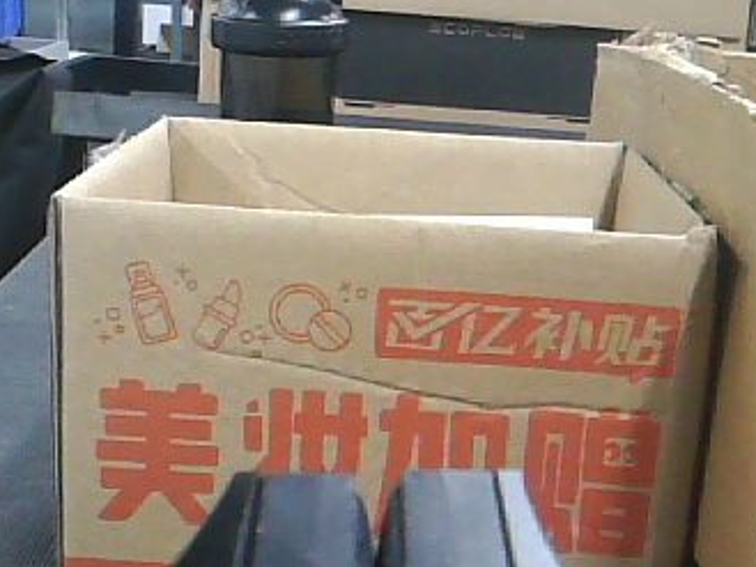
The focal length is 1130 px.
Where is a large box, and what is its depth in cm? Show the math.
Position in the image: (272, 304)
Edges: (59, 375), (698, 416)
Size in the image = √((698 - 59)² + (416 - 375)²) = 640 px
Actual size ≈ 19.0 cm
Distance from the camera = focal length × actual size / size in the image = 1130 × 19.0 / 640 = 33.5 cm
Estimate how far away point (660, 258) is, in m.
0.295
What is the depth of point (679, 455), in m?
0.344
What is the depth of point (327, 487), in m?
0.096
